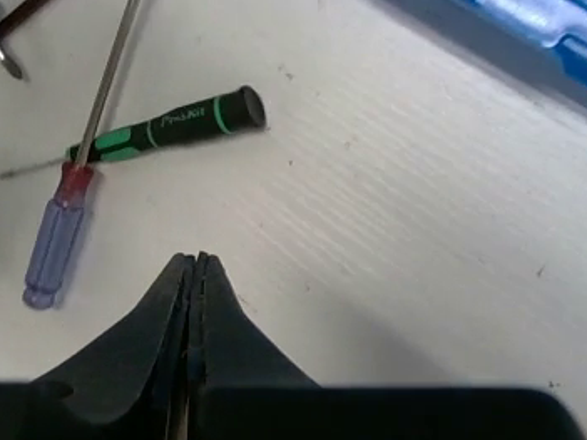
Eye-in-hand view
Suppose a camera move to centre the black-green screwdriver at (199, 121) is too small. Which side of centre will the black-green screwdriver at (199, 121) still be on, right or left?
left
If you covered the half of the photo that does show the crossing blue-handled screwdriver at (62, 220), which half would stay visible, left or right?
right
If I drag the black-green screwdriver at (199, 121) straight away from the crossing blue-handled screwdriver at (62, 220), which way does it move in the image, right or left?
right
